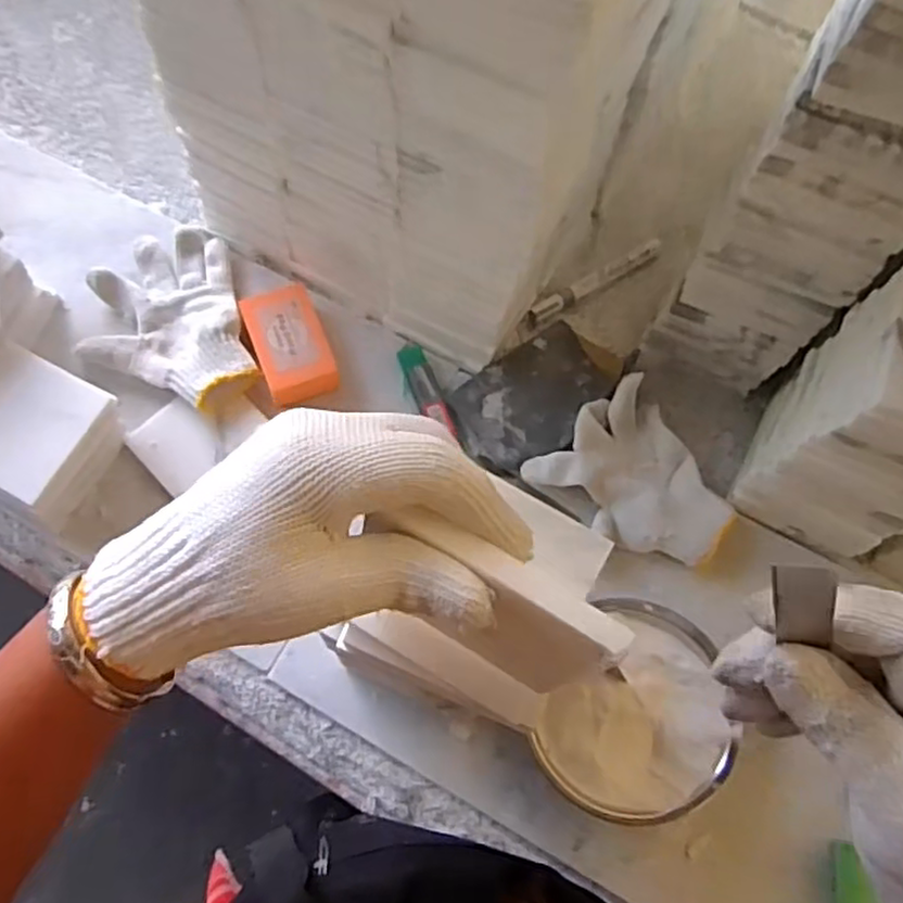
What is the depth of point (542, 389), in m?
0.639
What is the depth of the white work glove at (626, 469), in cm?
60.3
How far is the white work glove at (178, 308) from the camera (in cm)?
64.7
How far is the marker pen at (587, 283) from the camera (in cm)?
68.3
